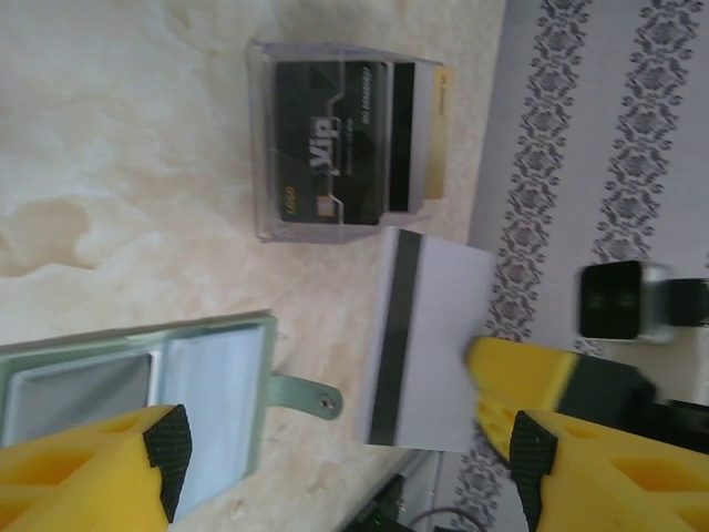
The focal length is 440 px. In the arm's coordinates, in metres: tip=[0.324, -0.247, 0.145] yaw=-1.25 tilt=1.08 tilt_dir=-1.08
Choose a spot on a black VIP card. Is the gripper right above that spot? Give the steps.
Black VIP card: pixel (330, 121)
Spot straight below the gripper: (29, 312)
Error right in the picture ≈ 0.140 m
Error up in the picture ≈ 0.066 m
Picture right, in the arm's axes = (cos(yaw), sin(yaw)) = (cos(-1.25), sin(-1.25)) = (0.315, -0.949)
Picture up, in the arm's axes = (-sin(yaw), cos(yaw)) = (0.949, 0.315)
Move = error right · picture right + error up · picture up = 0.140 · (0.315, -0.949) + 0.066 · (0.949, 0.315) = (0.107, -0.112) m
Target = tip + move = (0.324, -0.247) + (0.107, -0.112) = (0.431, -0.359) m
Distance to move = √(0.107² + (-0.112)²) = 0.155 m
Lined up (within 0.02 m)? 0.155 ≥ 0.02, so no
